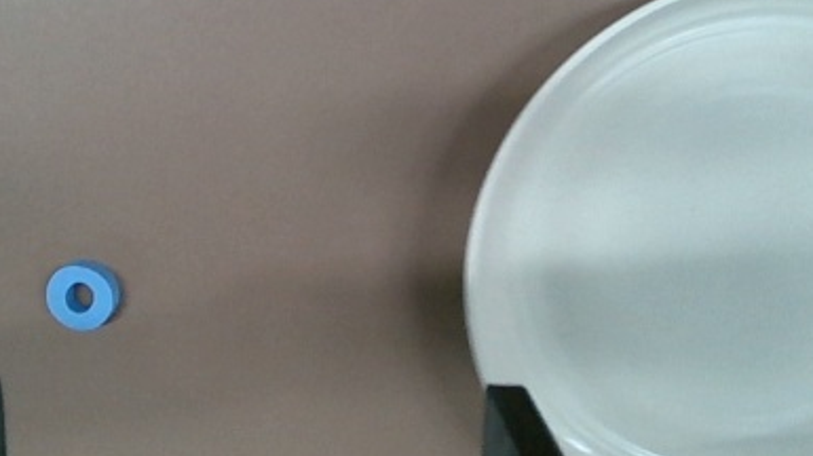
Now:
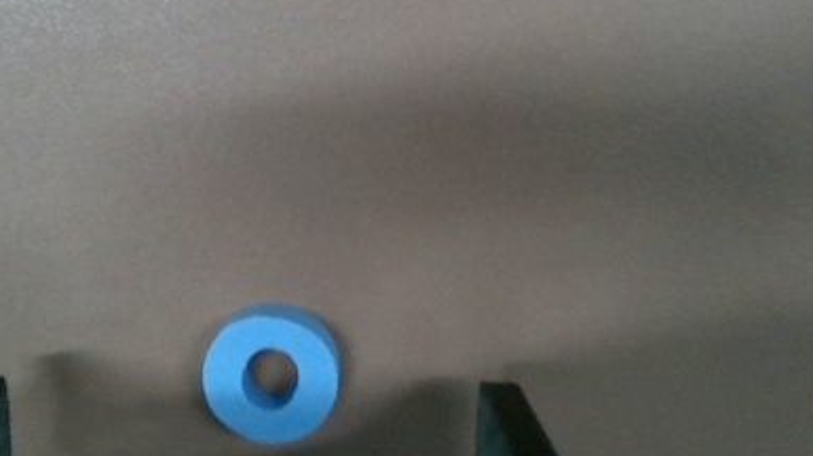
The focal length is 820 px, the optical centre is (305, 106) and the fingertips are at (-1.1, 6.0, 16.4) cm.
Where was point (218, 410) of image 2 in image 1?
[53, 311]
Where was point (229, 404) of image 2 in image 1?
[58, 308]
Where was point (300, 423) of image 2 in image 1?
[92, 320]
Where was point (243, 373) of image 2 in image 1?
[66, 293]
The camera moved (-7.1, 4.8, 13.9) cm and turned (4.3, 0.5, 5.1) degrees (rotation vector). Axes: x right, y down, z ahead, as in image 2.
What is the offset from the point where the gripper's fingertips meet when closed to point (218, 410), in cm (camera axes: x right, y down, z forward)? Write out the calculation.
Same point in image 1: (53, 311)
Lens distortion: small
With the camera's turn undone = (53, 311) rotated by (-4.3, -0.5, -5.1) degrees = (62, 401)
Parallax in x = 62 - 218 = -156 px
Pixels from centre = 62 - 305 = -243 px
Depth = (focal length × move right - pixels from centre × move ahead) / parallax = (820 × (-7.1) - (-243) × 13.9) / (-156) = (-5822 - (-3377.7)) / (-156) = -2444.3 / (-156) = 15.7 cm
Right of the camera = (x - centre x) × depth / focal length = (218 - 305) × 15.7 / 820 = -1.7 cm
Down from the camera = (y - centre y) × depth / focal length = (410 - 106) × 15.7 / 820 = 5.8 cm
Offset = (right, down, depth) - fingertips = (-1.7, 5.8, 15.7) - (-1.1, 6.0, 16.4) = (-0.6, -0.2, -0.7) cm
Would the fingertips close on that exact spot? yes
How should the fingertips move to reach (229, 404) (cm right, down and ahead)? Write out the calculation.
Same point in image 1: (58, 308)
Lens distortion: small
With the camera's turn undone = (58, 308) rotated by (-4.3, -0.5, -5.1) degrees = (67, 397)
Parallax in x = 67 - 229 = -162 px
Pixels from centre = 67 - 305 = -238 px
Depth = (focal length × move right - pixels from centre × move ahead) / parallax = (820 × (-7.1) - (-238) × 13.9) / (-162) = (-5822 - (-3308.2)) / (-162) = -2513.8 / (-162) = 15.5 cm
Right of the camera = (x - centre x) × depth / focal length = (229 - 305) × 15.5 / 820 = -1.4 cm
Down from the camera = (y - centre y) × depth / focal length = (404 - 106) × 15.5 / 820 = 5.6 cm
Offset = (right, down, depth) - fingertips = (-1.4, 5.6, 15.5) - (-1.1, 6.0, 16.4) = (-0.3, -0.4, -0.9) cm
Would the fingertips close on that exact spot? yes
